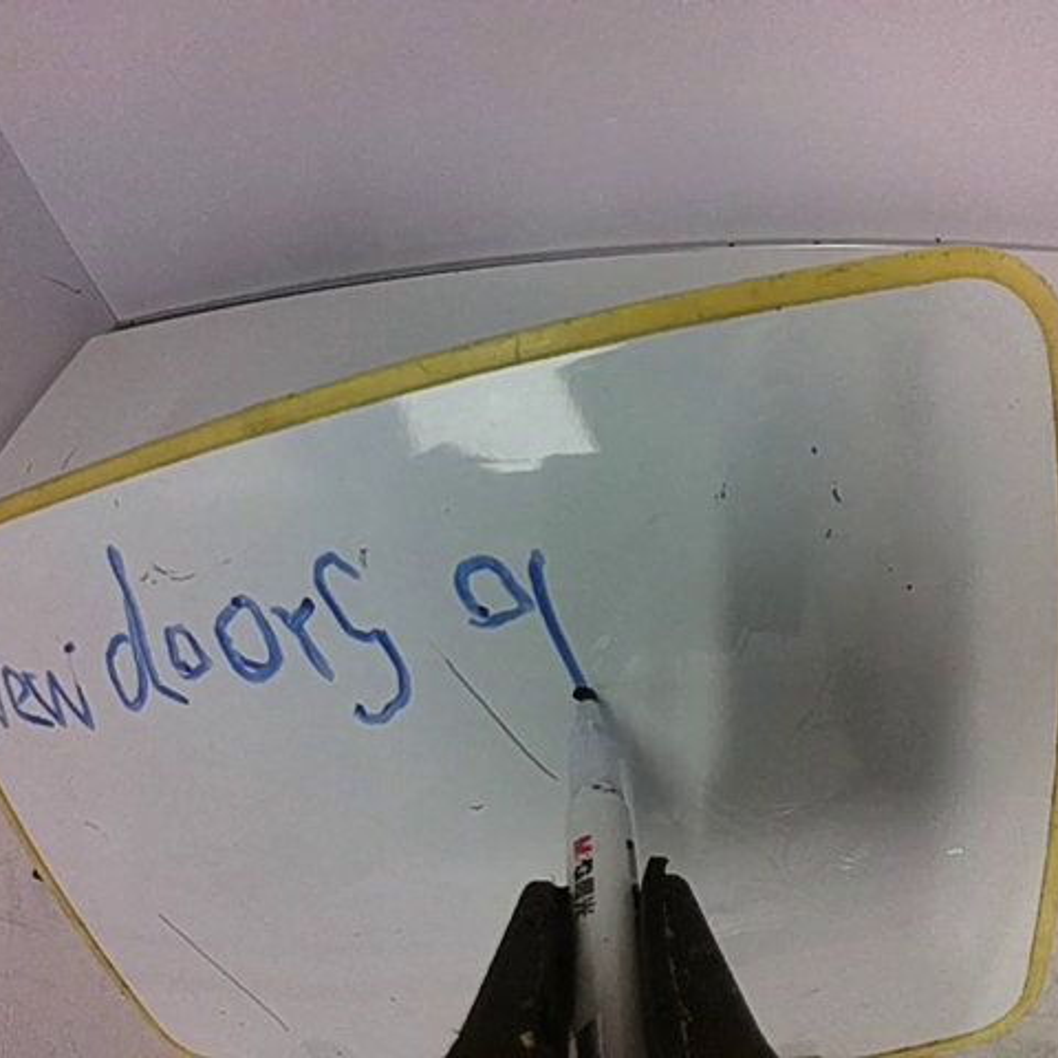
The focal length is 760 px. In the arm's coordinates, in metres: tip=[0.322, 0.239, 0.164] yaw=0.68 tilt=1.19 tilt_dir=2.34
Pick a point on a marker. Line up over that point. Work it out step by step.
Marker: at (596, 818)
Spot straight below the gripper: (717, 1014)
Gap right in the image ≈ -0.004 m
Gap up in the image ≈ 0.016 m
Image right, in the arm's axes = (cos(yaw), sin(yaw)) = (cos(0.68), sin(0.68)) = (0.778, 0.629)
Image up, in the arm's axes = (-sin(yaw), cos(yaw)) = (-0.629, 0.778)
Move = gap right × image right + gap up × image up = -0.004 × (0.778, 0.629) + 0.016 × (-0.629, 0.778) = (-0.013, 0.010) m
Target = tip + move = (0.322, 0.239) + (-0.013, 0.010) = (0.309, 0.249) m
Length of the move = √((-0.013)² + 0.010²) = 0.016 m
Already lined up (within 0.02 m)? 0.016 < 0.02, so yes
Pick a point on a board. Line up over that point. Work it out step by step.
Board: at (862, 662)
Spot straight below the gripper: (717, 1014)
Gap right in the image ≈ 0.043 m
Gap up in the image ≈ 0.048 m
Image right, in the arm's axes = (cos(yaw), sin(yaw)) = (cos(0.68), sin(0.68)) = (0.778, 0.629)
Image up, in the arm's axes = (-sin(yaw), cos(yaw)) = (-0.629, 0.778)
Move = gap right × image right + gap up × image up = 0.043 × (0.778, 0.629) + 0.048 × (-0.629, 0.778) = (0.003, 0.064) m
Target = tip + move = (0.322, 0.239) + (0.003, 0.064) = (0.325, 0.303) m
Length of the move = √(0.003² + 0.064²) = 0.064 m
Already lined up (within 0.02 m)? 0.064 ≥ 0.02, so no
